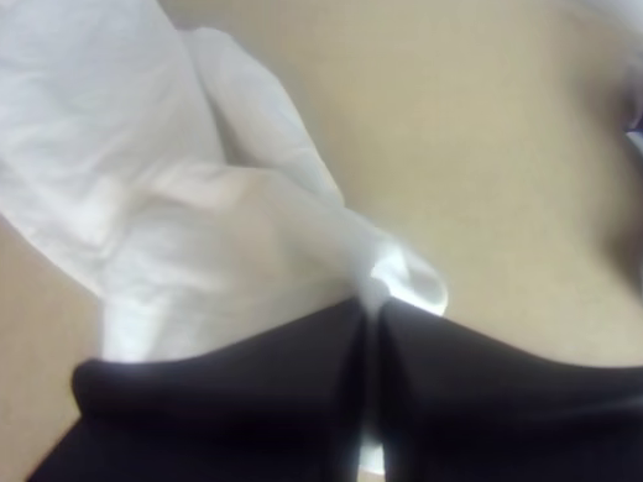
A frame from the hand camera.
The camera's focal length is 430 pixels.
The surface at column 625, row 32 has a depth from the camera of 12.3 in.
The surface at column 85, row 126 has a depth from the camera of 9.7 in.
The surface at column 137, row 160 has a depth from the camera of 8.5 in.
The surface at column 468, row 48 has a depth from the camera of 11.8 in.
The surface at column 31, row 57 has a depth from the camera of 11.6 in.
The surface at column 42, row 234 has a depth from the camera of 9.0 in.
